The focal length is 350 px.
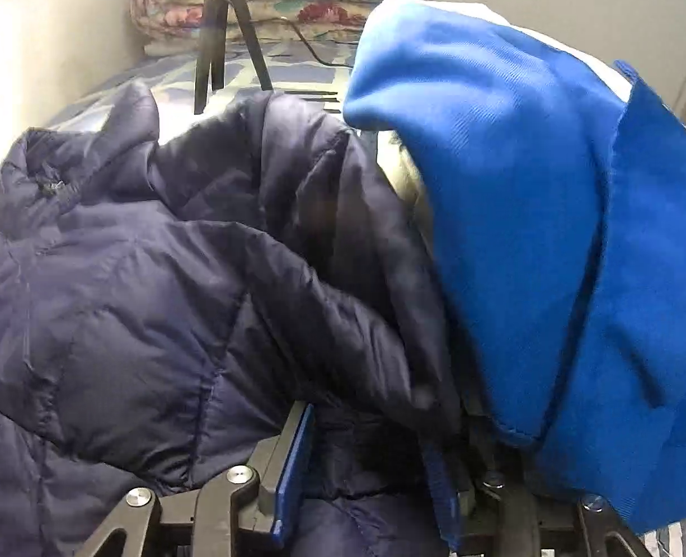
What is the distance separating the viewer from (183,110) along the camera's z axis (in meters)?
0.386

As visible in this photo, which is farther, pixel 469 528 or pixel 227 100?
pixel 227 100

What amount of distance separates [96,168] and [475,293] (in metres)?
0.226

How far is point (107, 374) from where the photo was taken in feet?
0.372

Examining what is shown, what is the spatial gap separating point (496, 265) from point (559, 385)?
3.5 cm

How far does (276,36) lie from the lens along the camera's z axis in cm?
74.9

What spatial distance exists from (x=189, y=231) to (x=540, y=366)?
144mm

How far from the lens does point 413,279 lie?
0.090m

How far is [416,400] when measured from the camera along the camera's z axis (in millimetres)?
87

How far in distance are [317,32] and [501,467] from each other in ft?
3.229

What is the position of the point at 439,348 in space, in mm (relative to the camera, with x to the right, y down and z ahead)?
(25, 18, 86)

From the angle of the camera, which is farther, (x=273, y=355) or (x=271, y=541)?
(x=273, y=355)

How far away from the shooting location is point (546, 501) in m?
0.062

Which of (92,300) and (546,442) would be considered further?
(92,300)

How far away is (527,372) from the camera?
0.075 metres

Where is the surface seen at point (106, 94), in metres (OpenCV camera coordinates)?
(-0.488, -0.397, 0.522)

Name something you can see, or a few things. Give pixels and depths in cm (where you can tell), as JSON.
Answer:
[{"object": "jacket", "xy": [109, 292]}, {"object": "bright blue garment", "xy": [585, 246], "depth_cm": 6.9}]

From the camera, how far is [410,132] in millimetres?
81
